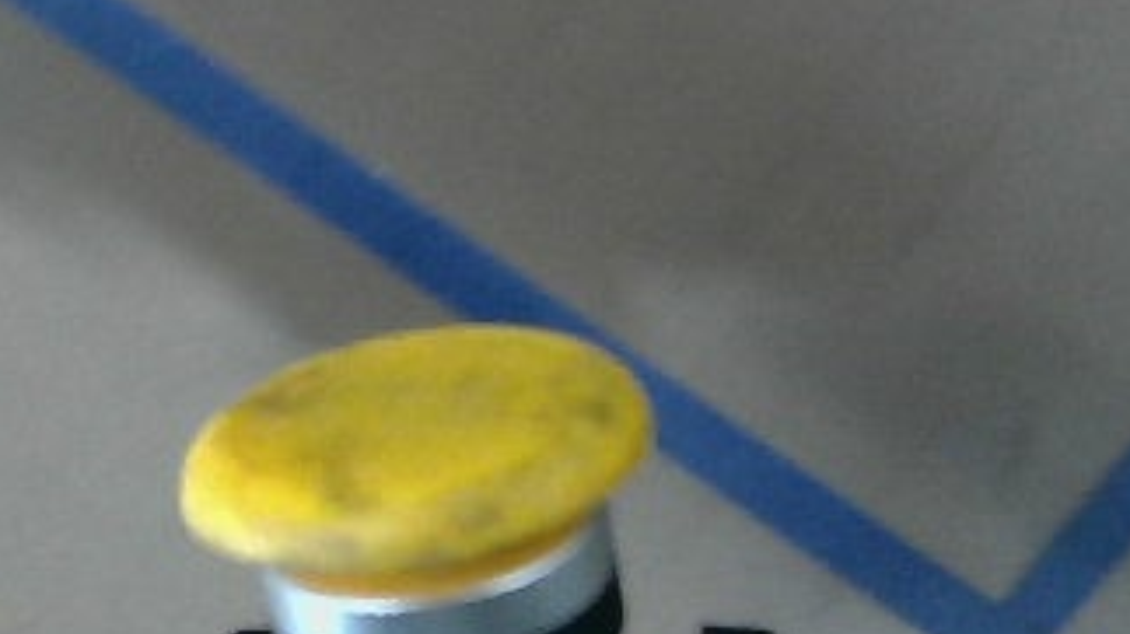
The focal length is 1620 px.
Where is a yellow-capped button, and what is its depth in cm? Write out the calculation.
Location: (407, 464)
Endpoints: (187, 460), (638, 460)
Apparent size = 638 − 187 = 451 px
Physical size ≈ 4.1 cm
Distance from the camera = focal length × physical size ÷ apparent size = 1620 × 4.1 ÷ 451 = 14.7 cm
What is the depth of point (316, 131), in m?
0.22
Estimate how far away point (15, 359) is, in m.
0.23
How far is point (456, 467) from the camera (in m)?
0.14
